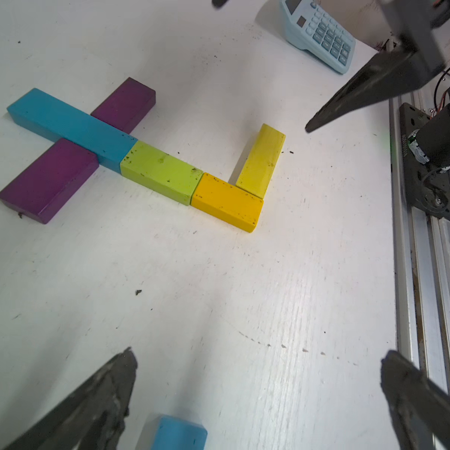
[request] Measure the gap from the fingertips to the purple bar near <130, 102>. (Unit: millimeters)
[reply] 238 mm.
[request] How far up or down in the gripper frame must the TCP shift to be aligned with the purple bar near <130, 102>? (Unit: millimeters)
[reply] Up 75 mm.
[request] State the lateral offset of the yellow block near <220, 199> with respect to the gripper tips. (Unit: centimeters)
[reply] Left 3 cm.
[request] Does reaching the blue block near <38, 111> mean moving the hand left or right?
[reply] Left.
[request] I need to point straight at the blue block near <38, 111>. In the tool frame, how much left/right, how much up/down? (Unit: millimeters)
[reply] Left 174 mm, then up 71 mm.
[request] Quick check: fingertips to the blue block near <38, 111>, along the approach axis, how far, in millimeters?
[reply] 153 mm.
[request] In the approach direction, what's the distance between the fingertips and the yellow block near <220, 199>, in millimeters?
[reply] 141 mm.
